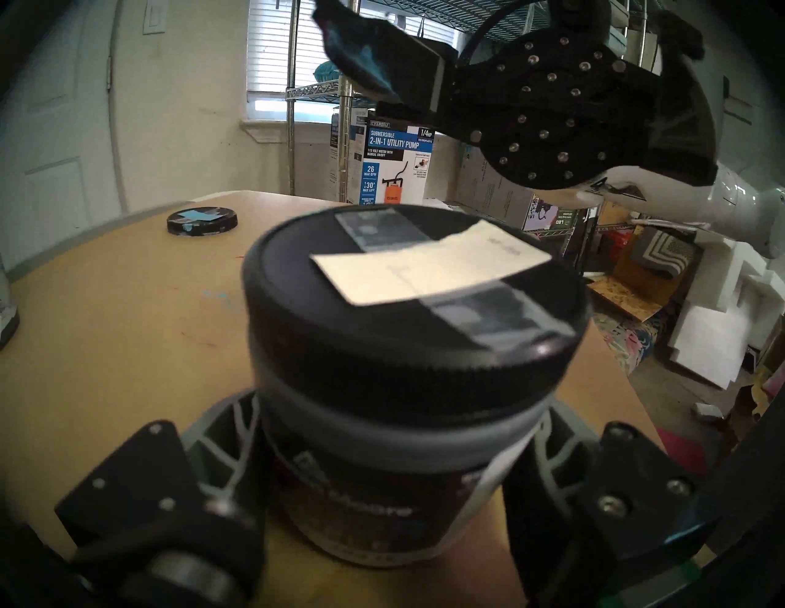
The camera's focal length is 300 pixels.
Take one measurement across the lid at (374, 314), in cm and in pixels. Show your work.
True span ≈ 6.0 cm
Edges: (243, 279), (566, 366)
Apparent span = √((566 − 243)² + (366 − 279)²) = 335 px
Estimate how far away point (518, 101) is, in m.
0.130
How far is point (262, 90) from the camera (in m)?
0.913
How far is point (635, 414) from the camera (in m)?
0.136
